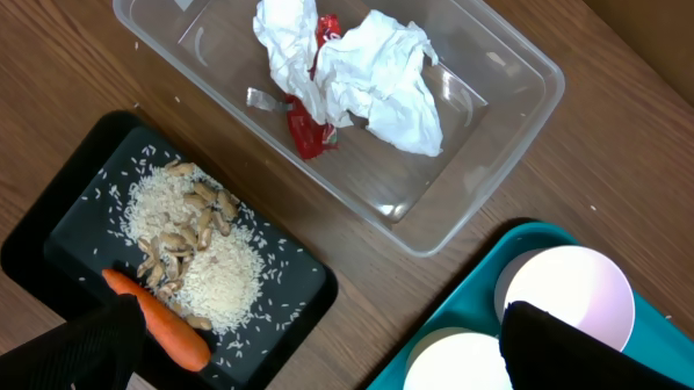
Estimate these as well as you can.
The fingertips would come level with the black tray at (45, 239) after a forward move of 24 centimetres.
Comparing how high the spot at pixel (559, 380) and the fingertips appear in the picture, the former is lower.
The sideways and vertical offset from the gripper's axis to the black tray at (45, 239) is 28 centimetres to the left and 14 centimetres down.
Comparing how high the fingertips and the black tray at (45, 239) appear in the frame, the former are lower.
